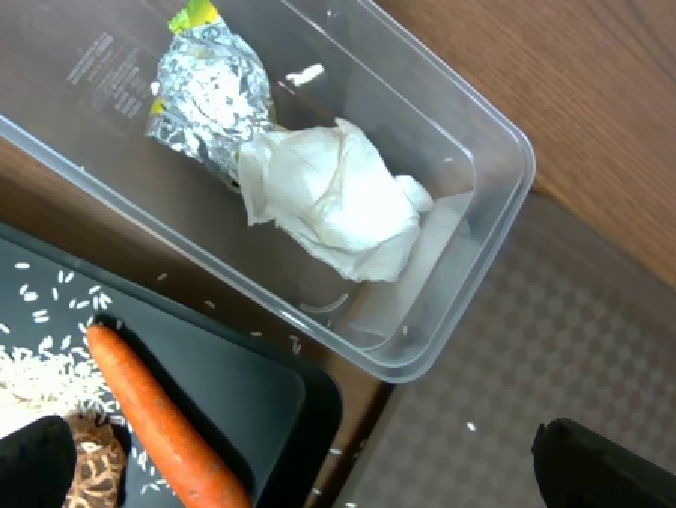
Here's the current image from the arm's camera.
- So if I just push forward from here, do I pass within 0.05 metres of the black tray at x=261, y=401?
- nope
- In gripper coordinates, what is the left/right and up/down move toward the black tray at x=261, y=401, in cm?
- Go 2.8 centimetres left and 12.3 centimetres down.
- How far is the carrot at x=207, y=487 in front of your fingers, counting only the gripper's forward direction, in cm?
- I'd say 10.6 centimetres.
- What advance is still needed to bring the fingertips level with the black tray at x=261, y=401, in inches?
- Looks like 6.0 inches.
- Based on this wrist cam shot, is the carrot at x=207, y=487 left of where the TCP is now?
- yep
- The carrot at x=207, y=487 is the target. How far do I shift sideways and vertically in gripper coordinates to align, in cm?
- Move the gripper 5.2 centimetres left and 13.9 centimetres down.
